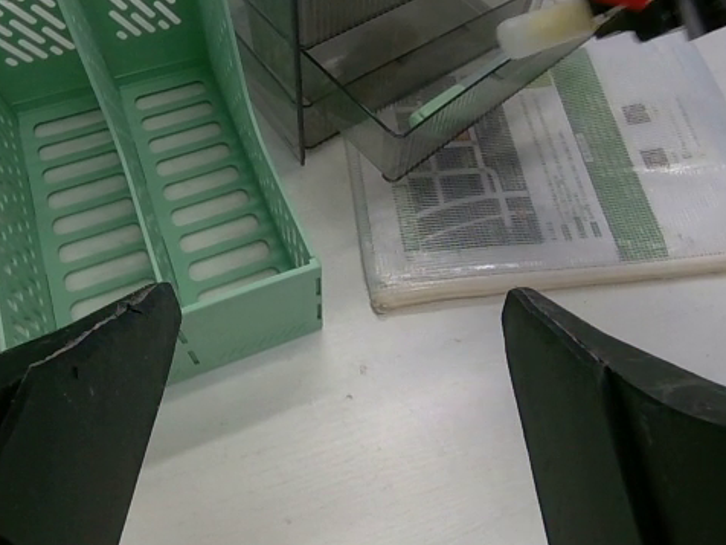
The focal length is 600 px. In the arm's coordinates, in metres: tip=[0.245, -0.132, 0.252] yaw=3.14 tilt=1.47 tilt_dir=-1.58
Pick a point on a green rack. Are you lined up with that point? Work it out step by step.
Green rack: pixel (77, 161)
Spot straight below the gripper: (322, 486)
Error right in the image ≈ -0.194 m
Error up in the image ≈ 0.225 m
Image right, in the arm's axes = (cos(yaw), sin(yaw)) = (cos(3.14), sin(3.14)) = (-1.000, 0.002)
Image up, in the arm's axes = (-sin(yaw), cos(yaw)) = (-0.002, -1.000)
Move = error right × image right + error up × image up = -0.194 × (-1.000, 0.002) + 0.225 × (-0.002, -1.000) = (0.194, -0.225) m
Goal = tip + move = (0.245, -0.132) + (0.194, -0.225) = (0.439, -0.357) m
Distance to move = √(0.194² + (-0.225)²) = 0.297 m
Lined up (within 0.02 m)? 0.297 ≥ 0.02, so no
